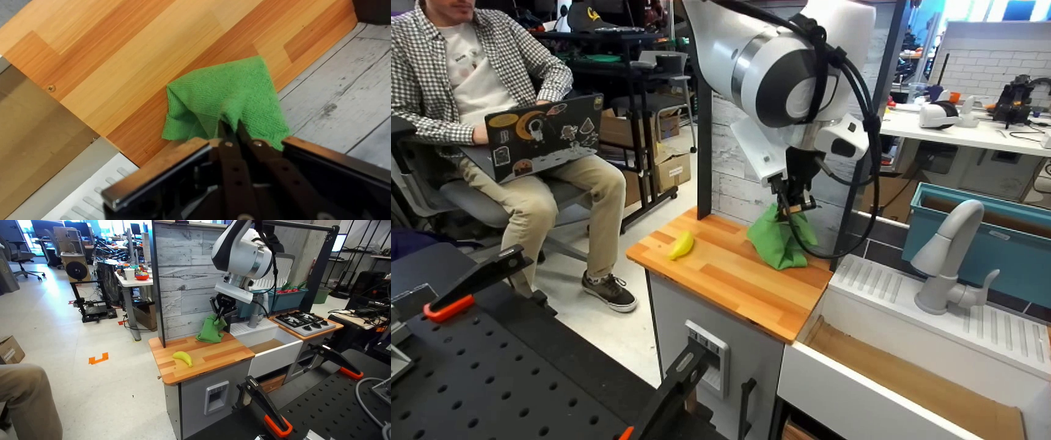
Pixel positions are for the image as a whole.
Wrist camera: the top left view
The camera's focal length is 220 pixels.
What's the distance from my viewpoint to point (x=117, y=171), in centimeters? Depth: 26.5 centimeters.
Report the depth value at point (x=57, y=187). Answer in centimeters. Its depth is about 31.5 centimeters.
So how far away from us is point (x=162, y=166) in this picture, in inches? Somewhere near 4.0 inches.
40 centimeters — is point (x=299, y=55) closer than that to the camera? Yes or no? yes
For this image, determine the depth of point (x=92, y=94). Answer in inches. Maybe 9.0 inches.
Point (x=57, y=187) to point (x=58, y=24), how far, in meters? They're about 0.229 meters apart.
